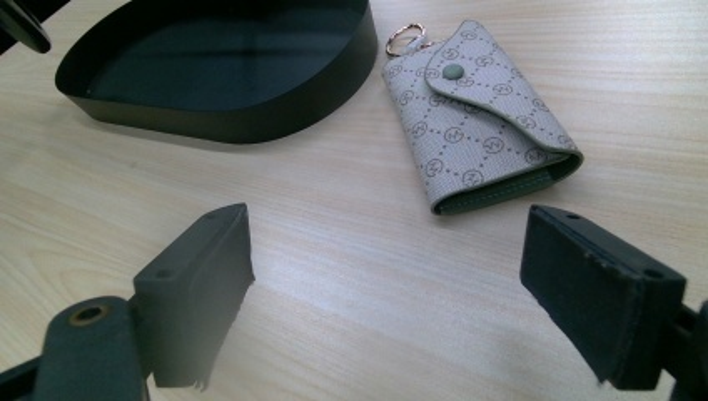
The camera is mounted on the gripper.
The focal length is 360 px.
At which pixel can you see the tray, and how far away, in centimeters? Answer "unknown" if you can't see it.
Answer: column 226, row 112, 21.3 centimeters
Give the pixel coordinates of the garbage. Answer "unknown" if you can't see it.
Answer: unknown
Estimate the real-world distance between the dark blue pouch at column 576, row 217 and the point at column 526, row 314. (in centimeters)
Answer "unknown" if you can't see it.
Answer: unknown
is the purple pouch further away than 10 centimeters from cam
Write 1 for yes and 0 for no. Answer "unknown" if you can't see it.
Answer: unknown
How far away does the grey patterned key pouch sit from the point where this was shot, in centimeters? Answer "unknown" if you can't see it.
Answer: 16.6 centimeters
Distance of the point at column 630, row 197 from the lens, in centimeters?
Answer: 15.0 centimeters
